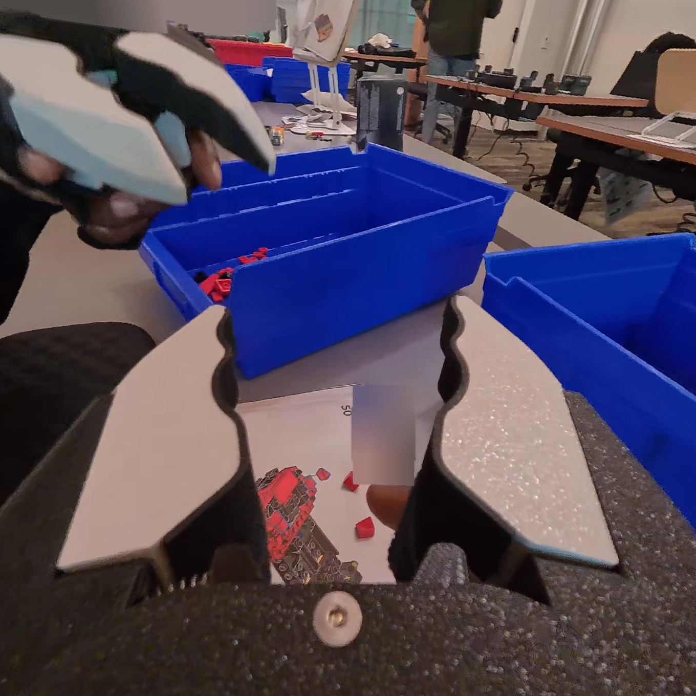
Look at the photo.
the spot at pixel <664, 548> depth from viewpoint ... 6.2 cm
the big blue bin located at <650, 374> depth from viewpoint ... 18.5 cm
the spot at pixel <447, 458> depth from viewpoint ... 7.5 cm
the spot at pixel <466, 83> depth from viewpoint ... 242.2 cm
